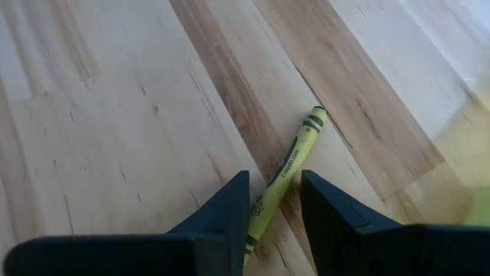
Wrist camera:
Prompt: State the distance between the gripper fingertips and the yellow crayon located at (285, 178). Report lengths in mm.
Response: 14 millimeters.

